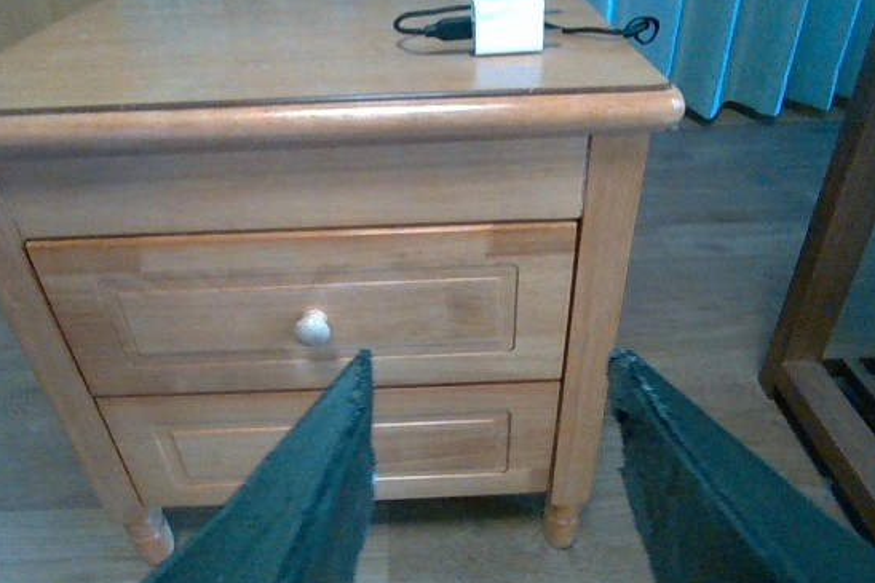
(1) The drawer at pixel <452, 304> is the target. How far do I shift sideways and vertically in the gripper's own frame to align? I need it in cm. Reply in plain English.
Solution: The gripper should go 0.7 cm right and 20.8 cm down.
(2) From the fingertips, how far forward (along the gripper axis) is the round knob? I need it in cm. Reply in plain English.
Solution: 27.5 cm more.
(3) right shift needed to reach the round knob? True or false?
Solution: false
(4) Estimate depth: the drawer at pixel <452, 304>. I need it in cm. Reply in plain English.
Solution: About 45.4 cm from the camera.
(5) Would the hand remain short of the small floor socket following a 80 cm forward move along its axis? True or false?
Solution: false
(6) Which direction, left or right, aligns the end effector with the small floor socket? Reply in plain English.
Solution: I'd say right.
